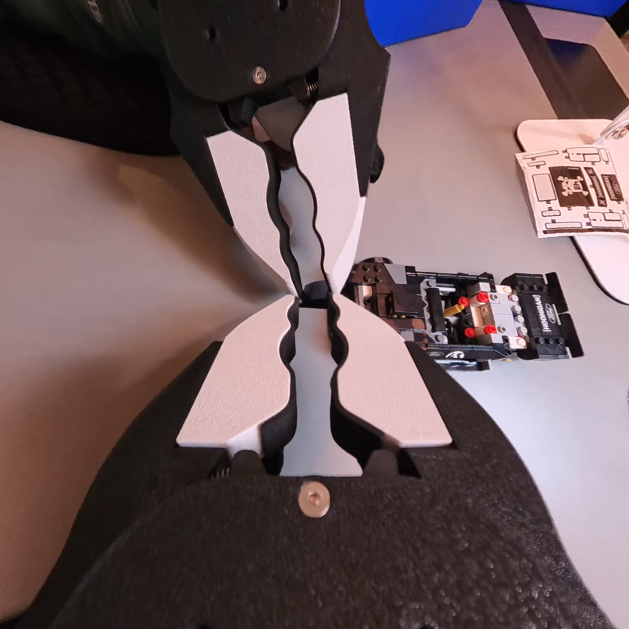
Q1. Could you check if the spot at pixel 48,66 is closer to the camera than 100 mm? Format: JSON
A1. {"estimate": false}

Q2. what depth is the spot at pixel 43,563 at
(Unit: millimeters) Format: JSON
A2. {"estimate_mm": 131}

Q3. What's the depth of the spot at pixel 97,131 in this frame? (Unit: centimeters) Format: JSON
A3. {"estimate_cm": 20.4}

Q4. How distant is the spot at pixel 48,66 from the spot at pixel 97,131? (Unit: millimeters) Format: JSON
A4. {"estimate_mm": 63}

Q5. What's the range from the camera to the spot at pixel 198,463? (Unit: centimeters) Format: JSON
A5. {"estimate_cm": 5.9}

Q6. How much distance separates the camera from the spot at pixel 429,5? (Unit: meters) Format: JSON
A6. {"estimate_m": 0.292}

